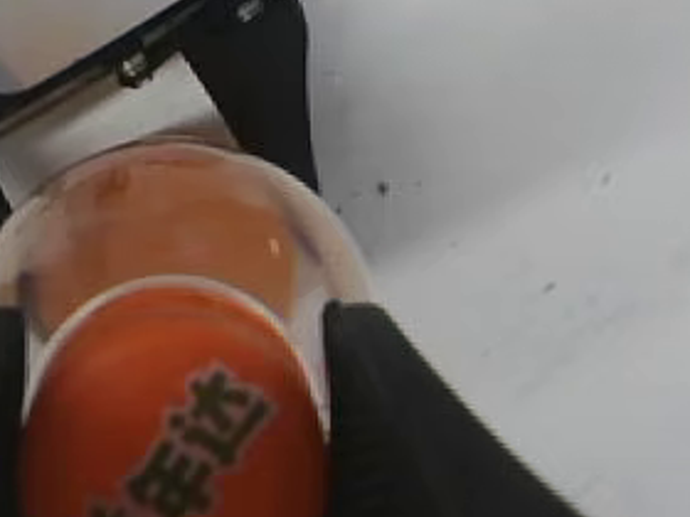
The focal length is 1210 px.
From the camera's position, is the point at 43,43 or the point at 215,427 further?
the point at 43,43

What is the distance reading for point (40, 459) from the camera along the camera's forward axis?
10.5 centimetres

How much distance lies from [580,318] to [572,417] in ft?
0.09

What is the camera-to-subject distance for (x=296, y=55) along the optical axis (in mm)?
291

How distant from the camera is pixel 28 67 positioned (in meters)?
0.20

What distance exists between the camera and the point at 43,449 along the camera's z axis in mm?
104

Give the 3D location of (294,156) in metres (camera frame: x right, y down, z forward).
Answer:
(-0.013, -0.026, 0.305)

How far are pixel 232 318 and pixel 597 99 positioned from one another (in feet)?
0.88

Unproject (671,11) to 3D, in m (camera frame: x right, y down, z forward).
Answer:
(0.092, -0.071, 0.355)

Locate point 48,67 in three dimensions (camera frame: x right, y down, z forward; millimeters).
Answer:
(-51, -33, 204)

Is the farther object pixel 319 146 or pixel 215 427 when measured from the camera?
pixel 319 146

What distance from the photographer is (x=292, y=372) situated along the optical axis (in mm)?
108

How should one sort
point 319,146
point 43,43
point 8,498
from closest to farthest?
point 8,498 → point 43,43 → point 319,146

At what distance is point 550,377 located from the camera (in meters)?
0.36

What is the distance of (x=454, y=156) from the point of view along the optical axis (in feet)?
1.16

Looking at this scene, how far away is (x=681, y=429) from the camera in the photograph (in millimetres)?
366

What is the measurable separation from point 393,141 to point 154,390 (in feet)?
0.83

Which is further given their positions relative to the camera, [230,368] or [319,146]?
[319,146]

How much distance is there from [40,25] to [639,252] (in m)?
0.21

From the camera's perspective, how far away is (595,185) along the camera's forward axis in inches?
14.09

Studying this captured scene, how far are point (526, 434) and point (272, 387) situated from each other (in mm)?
265

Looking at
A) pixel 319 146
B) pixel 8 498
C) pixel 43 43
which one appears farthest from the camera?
pixel 319 146

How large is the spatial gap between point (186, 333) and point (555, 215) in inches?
10.40
